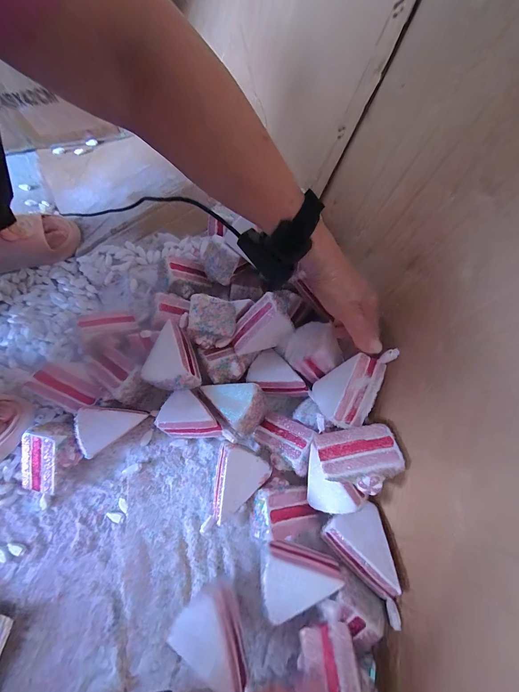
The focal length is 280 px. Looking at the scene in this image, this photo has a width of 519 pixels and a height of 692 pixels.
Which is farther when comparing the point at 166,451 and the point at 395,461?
the point at 166,451

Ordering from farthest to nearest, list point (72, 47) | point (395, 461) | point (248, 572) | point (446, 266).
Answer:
point (248, 572), point (395, 461), point (446, 266), point (72, 47)

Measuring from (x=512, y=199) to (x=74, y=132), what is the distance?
0.929m

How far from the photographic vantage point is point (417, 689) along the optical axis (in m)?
0.259

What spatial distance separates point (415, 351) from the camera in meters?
0.318

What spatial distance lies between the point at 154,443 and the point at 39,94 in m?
0.797

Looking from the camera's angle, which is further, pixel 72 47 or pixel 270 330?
pixel 270 330

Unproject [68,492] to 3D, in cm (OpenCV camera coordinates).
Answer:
(-27.8, 21.3, 40.9)

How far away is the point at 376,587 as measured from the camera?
1.058 feet

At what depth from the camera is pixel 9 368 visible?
0.489 metres

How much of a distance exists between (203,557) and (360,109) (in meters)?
0.626

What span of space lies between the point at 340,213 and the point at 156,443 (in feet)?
1.428

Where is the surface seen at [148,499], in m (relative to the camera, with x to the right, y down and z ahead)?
(-0.155, 0.215, 0.394)

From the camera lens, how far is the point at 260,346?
402mm

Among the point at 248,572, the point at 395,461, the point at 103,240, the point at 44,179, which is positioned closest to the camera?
the point at 395,461

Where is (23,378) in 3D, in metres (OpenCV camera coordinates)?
(-0.404, 0.055, 0.483)

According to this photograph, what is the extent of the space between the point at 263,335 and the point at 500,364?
0.833ft

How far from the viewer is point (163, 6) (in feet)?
0.618

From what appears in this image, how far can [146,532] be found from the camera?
1.236 ft

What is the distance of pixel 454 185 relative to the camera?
270mm

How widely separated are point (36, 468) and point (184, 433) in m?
0.204

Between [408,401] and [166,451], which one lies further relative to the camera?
[166,451]

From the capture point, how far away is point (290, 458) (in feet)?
1.187
